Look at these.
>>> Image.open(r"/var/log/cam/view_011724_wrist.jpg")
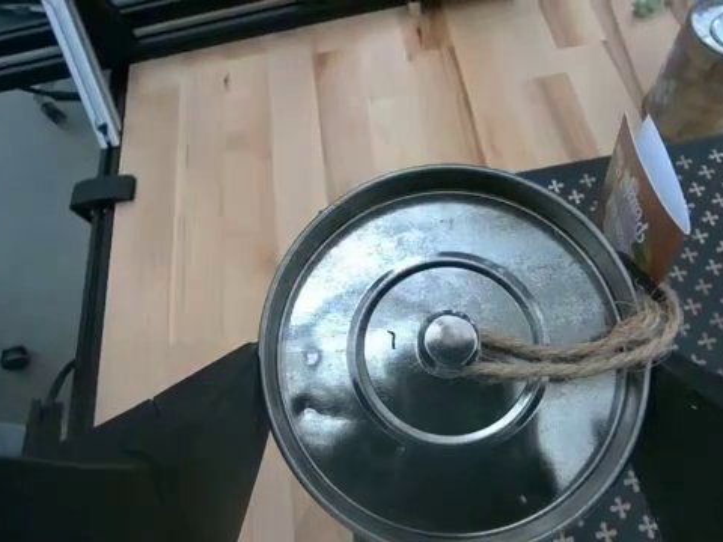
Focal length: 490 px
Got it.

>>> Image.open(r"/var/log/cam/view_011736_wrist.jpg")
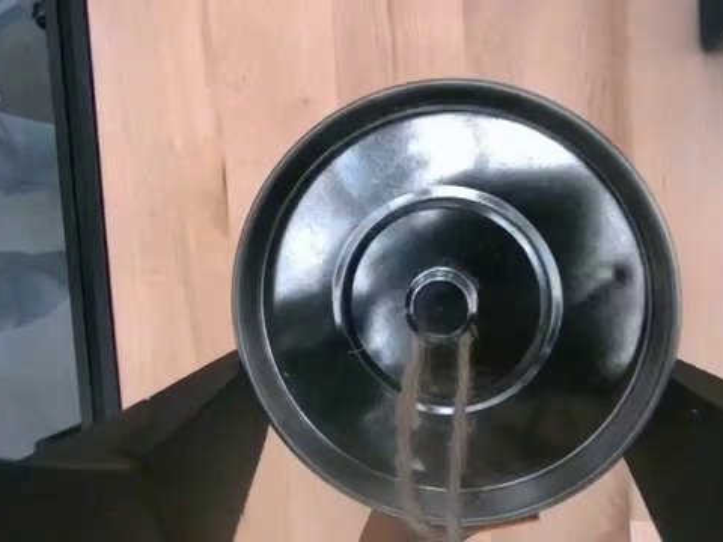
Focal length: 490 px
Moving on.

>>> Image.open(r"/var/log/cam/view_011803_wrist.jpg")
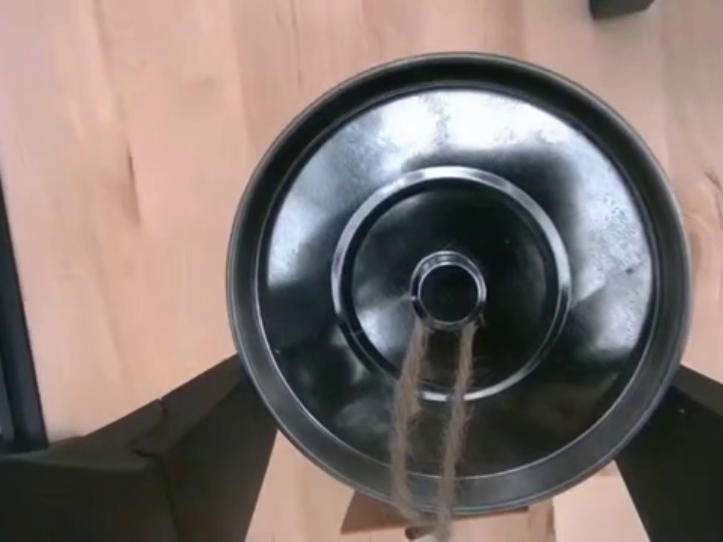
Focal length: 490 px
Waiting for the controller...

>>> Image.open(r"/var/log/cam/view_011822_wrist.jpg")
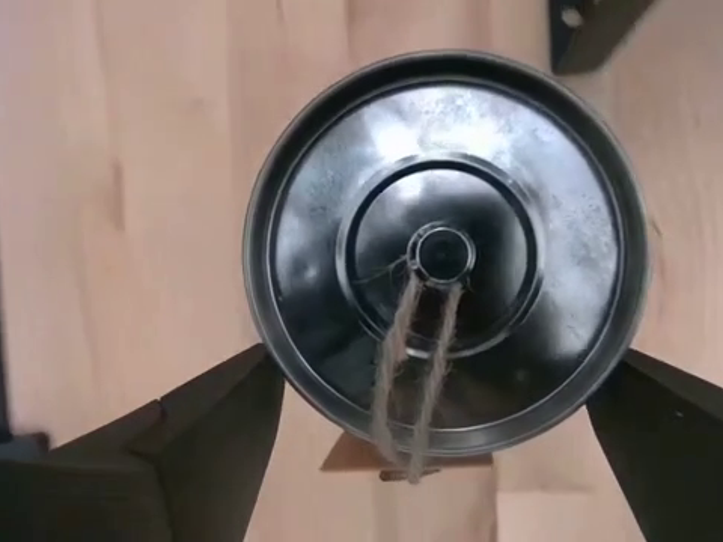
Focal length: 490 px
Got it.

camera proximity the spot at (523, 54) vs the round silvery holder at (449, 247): the round silvery holder at (449, 247)
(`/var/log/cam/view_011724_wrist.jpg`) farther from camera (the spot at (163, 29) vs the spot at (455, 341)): the spot at (163, 29)
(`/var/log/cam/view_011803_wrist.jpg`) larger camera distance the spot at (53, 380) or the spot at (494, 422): the spot at (53, 380)
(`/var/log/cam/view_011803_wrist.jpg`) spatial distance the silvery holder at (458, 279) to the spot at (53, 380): 18 cm
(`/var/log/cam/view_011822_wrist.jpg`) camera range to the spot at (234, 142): 19 cm
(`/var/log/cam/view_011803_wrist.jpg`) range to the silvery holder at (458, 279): 8 cm
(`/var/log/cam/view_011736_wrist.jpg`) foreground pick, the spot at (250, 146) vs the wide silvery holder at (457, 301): the wide silvery holder at (457, 301)
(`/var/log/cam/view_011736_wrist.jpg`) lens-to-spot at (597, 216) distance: 8 cm
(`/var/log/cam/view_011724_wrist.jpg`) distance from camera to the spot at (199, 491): 7 cm
